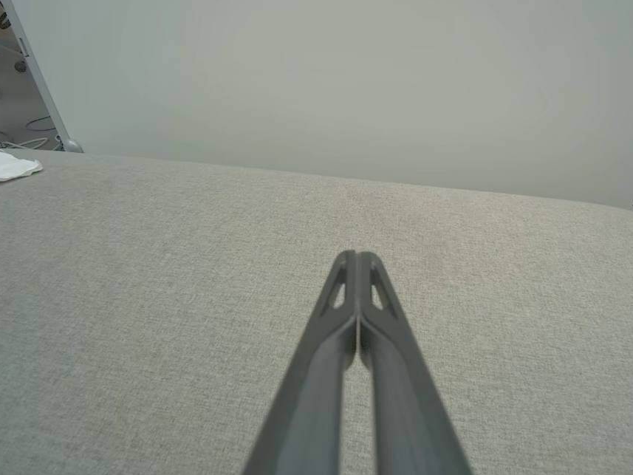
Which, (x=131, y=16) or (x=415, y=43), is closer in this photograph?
(x=415, y=43)

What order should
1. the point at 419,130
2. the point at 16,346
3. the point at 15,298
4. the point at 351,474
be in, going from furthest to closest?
the point at 419,130, the point at 15,298, the point at 16,346, the point at 351,474

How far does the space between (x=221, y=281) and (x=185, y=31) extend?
0.509 metres

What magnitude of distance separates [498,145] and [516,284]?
353mm

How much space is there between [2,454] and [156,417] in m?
0.085

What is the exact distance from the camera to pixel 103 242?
1.132 ft

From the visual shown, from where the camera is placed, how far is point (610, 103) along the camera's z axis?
1.576 ft

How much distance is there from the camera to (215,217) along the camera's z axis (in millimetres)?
375

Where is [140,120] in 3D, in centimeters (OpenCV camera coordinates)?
(-35.6, -23.9, 75.5)

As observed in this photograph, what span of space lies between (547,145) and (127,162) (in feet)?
2.054

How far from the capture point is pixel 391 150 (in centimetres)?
62.9

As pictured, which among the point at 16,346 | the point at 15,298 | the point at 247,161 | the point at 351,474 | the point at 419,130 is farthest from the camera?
the point at 247,161

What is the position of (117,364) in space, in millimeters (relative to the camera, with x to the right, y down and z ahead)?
(-130, 84, 248)

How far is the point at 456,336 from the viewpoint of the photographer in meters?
0.257

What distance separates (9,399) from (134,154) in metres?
0.679

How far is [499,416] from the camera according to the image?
21.4 centimetres

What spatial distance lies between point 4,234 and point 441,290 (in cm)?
40.8

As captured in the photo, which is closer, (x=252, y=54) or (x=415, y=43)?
(x=415, y=43)

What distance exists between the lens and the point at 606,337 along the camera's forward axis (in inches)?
10.09

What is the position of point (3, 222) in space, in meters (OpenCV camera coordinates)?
(-0.312, -0.015, 0.376)

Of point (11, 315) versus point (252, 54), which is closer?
point (11, 315)

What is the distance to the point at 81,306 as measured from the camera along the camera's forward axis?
28.5 cm

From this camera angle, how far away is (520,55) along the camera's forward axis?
481mm
